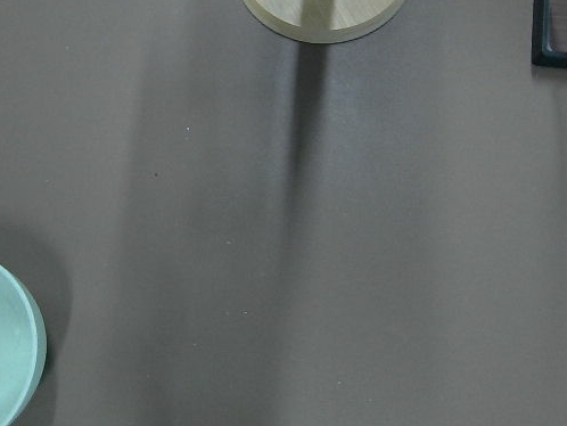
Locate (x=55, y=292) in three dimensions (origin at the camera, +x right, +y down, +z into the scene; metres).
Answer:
(-0.170, 0.059, 0.385)

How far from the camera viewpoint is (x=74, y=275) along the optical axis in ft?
1.273

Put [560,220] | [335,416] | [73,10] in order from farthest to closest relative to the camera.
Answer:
[73,10] > [560,220] > [335,416]

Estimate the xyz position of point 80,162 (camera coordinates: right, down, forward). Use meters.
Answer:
(-0.158, -0.039, 0.406)

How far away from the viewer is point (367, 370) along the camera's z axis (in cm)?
37.2

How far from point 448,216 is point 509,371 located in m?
0.117

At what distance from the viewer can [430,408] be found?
1.203ft

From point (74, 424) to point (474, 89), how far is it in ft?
1.273

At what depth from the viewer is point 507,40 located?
1.392 feet

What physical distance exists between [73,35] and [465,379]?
0.402m

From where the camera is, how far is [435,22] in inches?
16.87

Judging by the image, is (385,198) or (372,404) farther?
(385,198)

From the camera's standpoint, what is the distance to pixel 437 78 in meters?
0.418

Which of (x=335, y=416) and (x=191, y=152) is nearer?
(x=335, y=416)

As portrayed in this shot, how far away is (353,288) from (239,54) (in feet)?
0.675

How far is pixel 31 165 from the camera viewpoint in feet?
1.332

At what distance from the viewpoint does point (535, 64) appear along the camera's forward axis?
16.49 inches

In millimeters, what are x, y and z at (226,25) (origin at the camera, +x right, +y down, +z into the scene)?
(-47, -152, 430)

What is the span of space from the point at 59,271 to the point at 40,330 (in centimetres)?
5.9

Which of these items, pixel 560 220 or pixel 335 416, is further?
pixel 560 220

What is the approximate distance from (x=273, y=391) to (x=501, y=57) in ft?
1.016

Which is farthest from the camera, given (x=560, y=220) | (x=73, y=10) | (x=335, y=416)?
(x=73, y=10)

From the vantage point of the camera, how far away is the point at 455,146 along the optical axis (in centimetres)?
40.6
